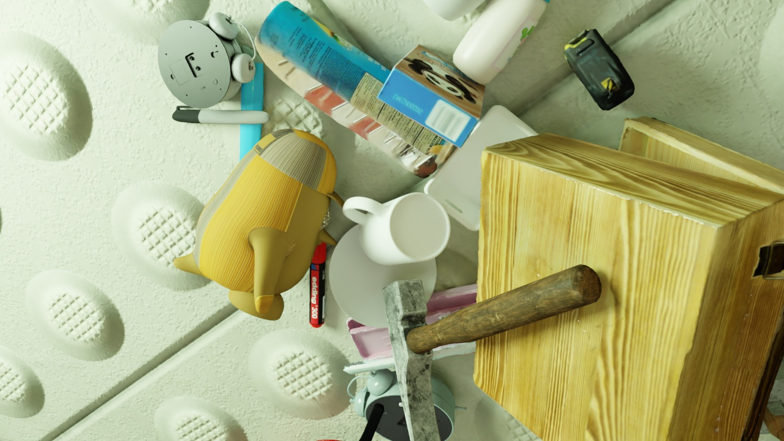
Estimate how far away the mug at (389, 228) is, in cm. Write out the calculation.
Edge pixels: (347, 218), (446, 210)
Real span across the line of sight ≈ 11.1 cm
Span in the image = √((446 - 347)² + (218 - 210)²) = 99 px
Focal length ≈ 560 px
Distance = focal length · real span / span in the image = 560 · 11.1 / 99 = 62.8 cm
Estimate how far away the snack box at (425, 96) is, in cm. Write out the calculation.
Edge pixels: (393, 67), (478, 121)
Real span across the line of sight ≈ 9.7 cm
Span in the image = √((478 - 393)² + (121 - 67)²) = 101 px
Distance = focal length · real span / span in the image = 560 · 9.7 / 101 = 53.8 cm
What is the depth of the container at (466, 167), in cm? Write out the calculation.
Edge pixels: (522, 121), (448, 214)
Real span across the line of sight ≈ 13.1 cm
Span in the image = √((522 - 448)² + (214 - 121)²) = 119 px
Distance = focal length · real span / span in the image = 560 · 13.1 / 119 = 61.6 cm
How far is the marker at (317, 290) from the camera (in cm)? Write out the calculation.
Edge pixels: (319, 243), (316, 328)
Real span across the line of sight ≈ 11.1 cm
Span in the image = √((319 - 316)² + (328 - 243)²) = 85 px
Distance = focal length · real span / span in the image = 560 · 11.1 / 85 = 73.1 cm
